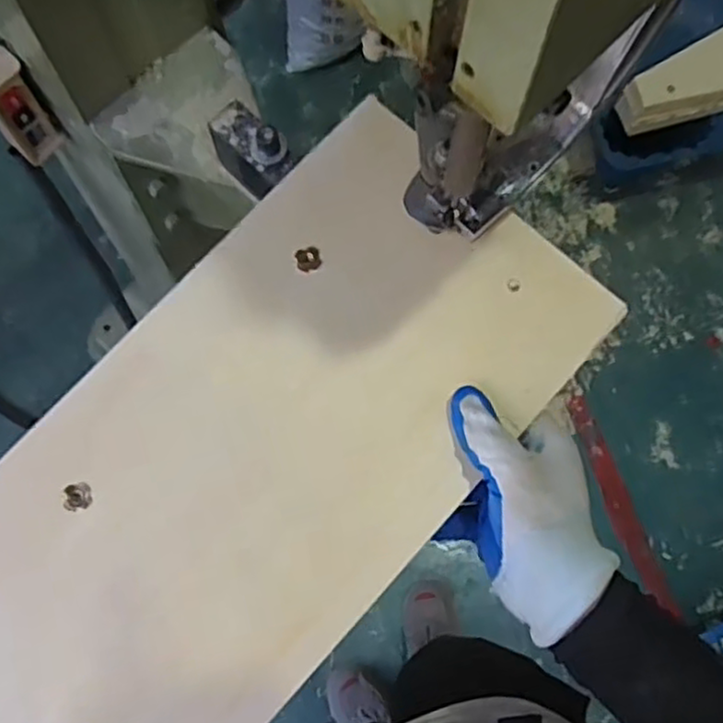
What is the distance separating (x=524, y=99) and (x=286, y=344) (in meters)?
0.22

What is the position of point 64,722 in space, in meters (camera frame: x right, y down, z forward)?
(-0.171, 0.208, 0.374)

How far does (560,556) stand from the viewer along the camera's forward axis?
0.36 m

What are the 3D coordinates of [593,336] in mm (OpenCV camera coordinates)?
(144, -12, 449)

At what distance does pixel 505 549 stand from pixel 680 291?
138.8 centimetres

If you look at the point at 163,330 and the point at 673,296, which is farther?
the point at 673,296

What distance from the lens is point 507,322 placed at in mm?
451

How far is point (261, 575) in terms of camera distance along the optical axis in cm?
40.6

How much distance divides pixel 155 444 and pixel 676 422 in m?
1.31

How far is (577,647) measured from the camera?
367 millimetres

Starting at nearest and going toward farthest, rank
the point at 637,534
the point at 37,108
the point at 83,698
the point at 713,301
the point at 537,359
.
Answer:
the point at 83,698 < the point at 537,359 < the point at 37,108 < the point at 637,534 < the point at 713,301

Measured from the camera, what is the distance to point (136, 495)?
1.341 ft

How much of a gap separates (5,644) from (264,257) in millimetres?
278

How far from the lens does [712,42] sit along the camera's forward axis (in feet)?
4.73

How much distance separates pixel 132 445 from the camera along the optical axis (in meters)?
0.41

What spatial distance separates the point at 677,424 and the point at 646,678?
122.8 centimetres

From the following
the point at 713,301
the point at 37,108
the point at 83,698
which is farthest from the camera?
the point at 713,301

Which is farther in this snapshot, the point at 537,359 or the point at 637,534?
the point at 637,534

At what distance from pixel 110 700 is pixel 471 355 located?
298 mm

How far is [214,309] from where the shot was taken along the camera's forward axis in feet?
1.45

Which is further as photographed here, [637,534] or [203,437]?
[637,534]

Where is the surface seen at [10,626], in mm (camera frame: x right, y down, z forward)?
(-204, 155, 383)

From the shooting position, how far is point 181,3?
705 millimetres
